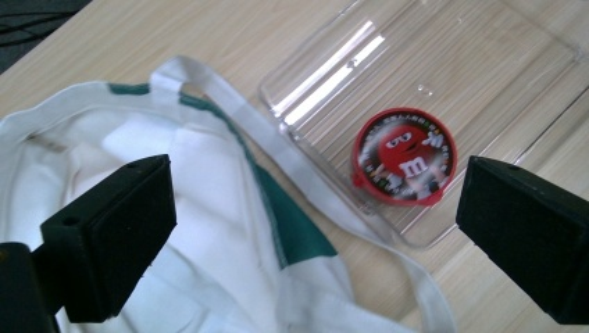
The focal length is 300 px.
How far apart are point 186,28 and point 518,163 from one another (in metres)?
0.353

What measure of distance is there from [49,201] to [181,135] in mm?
123

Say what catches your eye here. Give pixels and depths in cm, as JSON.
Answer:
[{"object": "strap", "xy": [292, 151], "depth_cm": 28.4}]

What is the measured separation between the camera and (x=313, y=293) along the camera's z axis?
16.3cm

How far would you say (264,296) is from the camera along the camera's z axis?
233mm

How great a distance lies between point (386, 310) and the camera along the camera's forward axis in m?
0.249

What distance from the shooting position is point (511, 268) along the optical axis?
7.7 centimetres

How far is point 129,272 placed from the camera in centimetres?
7.2

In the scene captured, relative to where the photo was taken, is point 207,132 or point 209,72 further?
point 209,72

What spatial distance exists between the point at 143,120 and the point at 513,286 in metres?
0.336

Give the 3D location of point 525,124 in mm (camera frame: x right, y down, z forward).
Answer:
(208, -38, 270)

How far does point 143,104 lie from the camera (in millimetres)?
237

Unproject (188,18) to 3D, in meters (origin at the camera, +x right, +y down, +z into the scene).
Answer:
(-0.117, -0.163, 0.329)

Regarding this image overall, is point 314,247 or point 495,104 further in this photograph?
point 495,104

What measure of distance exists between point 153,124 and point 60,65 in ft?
0.586

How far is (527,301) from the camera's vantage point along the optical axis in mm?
242

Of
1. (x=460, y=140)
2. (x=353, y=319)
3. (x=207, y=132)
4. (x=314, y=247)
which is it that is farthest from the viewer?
(x=460, y=140)

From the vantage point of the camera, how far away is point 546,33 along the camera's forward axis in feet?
0.938
